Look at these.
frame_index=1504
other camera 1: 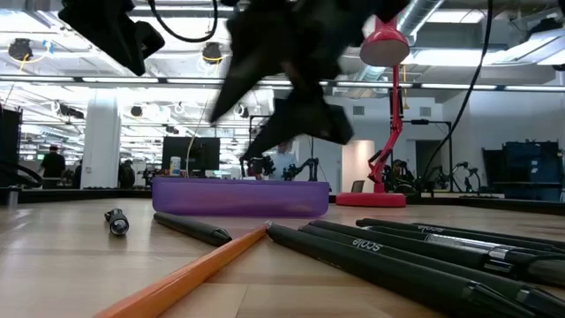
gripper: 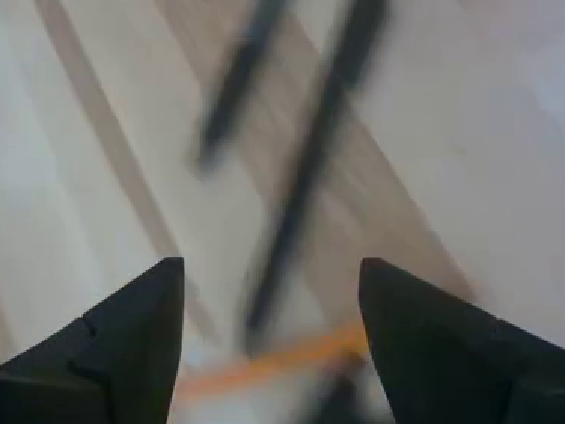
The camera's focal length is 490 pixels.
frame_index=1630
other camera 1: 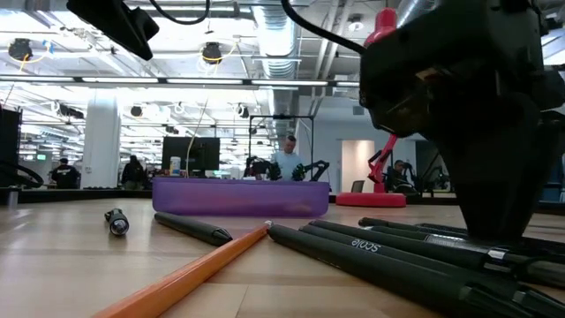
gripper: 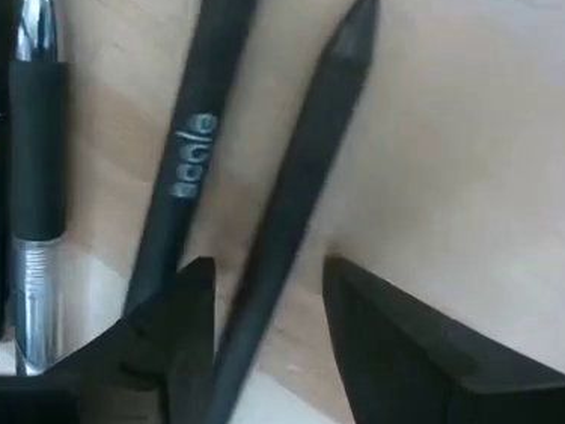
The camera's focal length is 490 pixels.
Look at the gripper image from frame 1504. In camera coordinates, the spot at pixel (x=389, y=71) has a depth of 16.4 cm.
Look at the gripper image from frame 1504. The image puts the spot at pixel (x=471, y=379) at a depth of 7.0 cm.
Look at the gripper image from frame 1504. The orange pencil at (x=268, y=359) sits 18.1 cm from the camera.
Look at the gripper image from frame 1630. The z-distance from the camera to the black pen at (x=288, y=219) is 10.3 cm.
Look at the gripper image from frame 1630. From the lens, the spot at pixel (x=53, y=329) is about 12.0 cm away.
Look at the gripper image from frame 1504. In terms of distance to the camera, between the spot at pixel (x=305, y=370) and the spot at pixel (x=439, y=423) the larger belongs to the spot at pixel (x=305, y=370).
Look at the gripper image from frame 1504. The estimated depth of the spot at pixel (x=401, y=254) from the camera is 16.4 cm.
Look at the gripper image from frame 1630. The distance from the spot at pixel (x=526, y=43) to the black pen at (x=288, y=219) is 5.4 cm.
